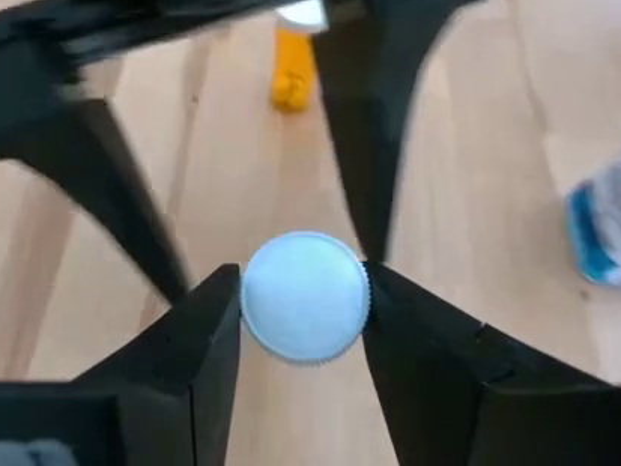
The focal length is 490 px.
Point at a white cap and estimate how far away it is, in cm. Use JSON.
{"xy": [305, 292], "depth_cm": 9.8}
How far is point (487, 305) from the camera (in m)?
0.213
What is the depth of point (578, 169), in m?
0.252
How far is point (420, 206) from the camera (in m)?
0.237
